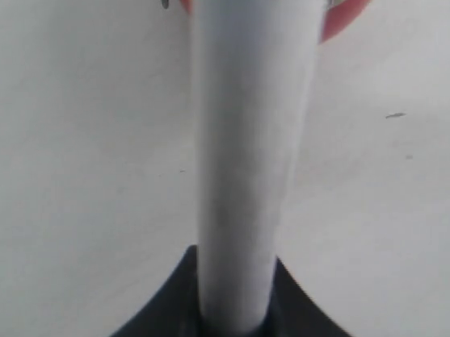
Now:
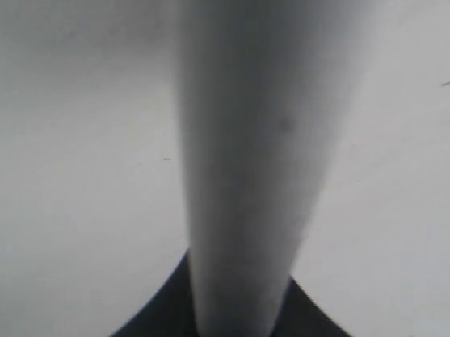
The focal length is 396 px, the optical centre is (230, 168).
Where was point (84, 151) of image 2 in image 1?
[114, 164]
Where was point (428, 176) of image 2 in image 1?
[383, 187]
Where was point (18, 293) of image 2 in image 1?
[41, 291]
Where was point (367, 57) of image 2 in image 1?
[330, 95]
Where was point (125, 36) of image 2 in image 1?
[155, 77]
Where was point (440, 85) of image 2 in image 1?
[385, 117]
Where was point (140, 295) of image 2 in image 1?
[148, 293]
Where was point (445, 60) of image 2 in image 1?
[386, 98]
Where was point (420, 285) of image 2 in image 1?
[385, 283]
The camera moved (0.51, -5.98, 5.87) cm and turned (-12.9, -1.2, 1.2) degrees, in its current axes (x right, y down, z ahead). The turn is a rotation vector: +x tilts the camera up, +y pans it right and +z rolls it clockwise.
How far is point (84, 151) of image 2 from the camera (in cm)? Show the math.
In image 1: (114, 164)
Lens distortion: small
Without the rotation = (114, 164) rotated by (12.9, 1.2, -1.2) degrees = (119, 76)
Shift in y = 76 − 151 = -75 px
Pixels from centre = 76 − 168 = -92 px
Depth = (focal length × move down − pixels from centre × move ahead) ÷ shift = (396 × (-5.98) − (-92) × 5.87) ÷ (-75) = (-2368.08 − (-540.04)) ÷ (-75) = -1828.04 ÷ (-75) = 24.4 cm
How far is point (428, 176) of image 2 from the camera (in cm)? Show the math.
In image 1: (383, 187)
Lens distortion: small
Without the rotation = (383, 187) rotated by (12.9, 1.2, -1.2) degrees = (395, 93)
Shift in y = 93 − 176 = -83 px
Pixels from centre = 93 − 168 = -75 px
Depth = (focal length × move down − pixels from centre × move ahead) ÷ shift = (396 × (-5.98) − (-75) × 5.87) ÷ (-83) = (-2368.08 − (-440.25)) ÷ (-83) = -1927.83 ÷ (-83) = 23.2 cm
